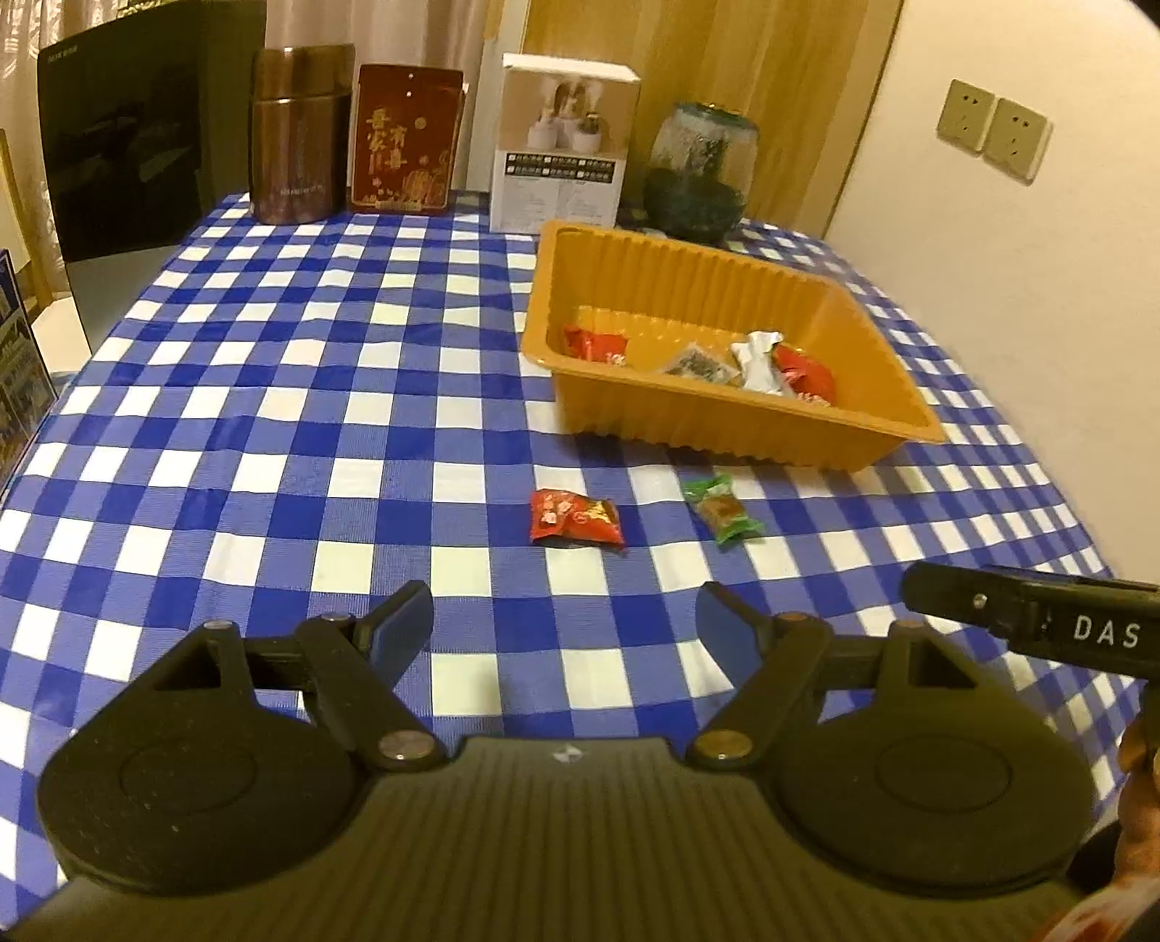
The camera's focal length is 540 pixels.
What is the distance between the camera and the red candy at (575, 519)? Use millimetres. 255 mm
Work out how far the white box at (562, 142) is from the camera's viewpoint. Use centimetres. 46.2 cm
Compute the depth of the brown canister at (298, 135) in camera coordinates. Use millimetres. 412 mm
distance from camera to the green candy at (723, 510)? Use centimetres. 27.7 cm
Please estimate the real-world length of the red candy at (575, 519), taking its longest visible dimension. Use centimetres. 4.3 cm
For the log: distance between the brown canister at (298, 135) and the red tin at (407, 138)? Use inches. 4.4 in
